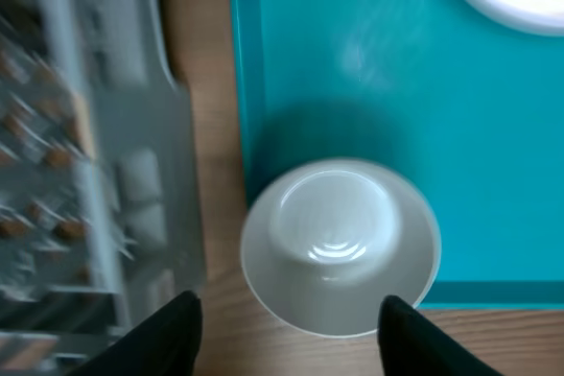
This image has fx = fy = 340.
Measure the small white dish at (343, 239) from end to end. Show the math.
Real span ≈ 12.0 cm
Edges: (241, 248), (440, 248)
Span in pixels = 440 - 241 = 199 px
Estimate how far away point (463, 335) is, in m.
0.275
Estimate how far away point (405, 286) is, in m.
0.222
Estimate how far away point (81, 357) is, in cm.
20.4
